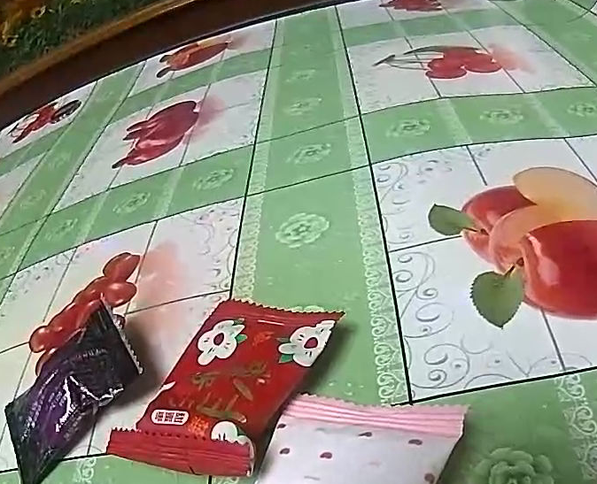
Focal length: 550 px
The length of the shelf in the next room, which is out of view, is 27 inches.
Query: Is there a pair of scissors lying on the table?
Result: No, there isn't.
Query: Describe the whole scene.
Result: A table is covered with a green and white cloth printed with fruit such as apples and cherries. Three sealed packets, one dark purple, one red with white flowers and one pale with pink edging, lie near the front. Part of a brown edge and a dark patterned area shows at the top left.
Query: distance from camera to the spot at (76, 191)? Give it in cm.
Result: 34.8 cm
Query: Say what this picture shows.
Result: Three small wrapped packets lie on a table covered with a fruit-patterned cloth.
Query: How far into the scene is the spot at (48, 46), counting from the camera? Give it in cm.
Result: 118.2 cm
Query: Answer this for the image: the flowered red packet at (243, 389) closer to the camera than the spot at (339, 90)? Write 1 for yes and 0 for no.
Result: 1
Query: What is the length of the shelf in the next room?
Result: The shelf in the next room is 27 inches long.
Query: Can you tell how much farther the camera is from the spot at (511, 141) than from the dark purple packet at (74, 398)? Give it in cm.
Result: 7.4 cm
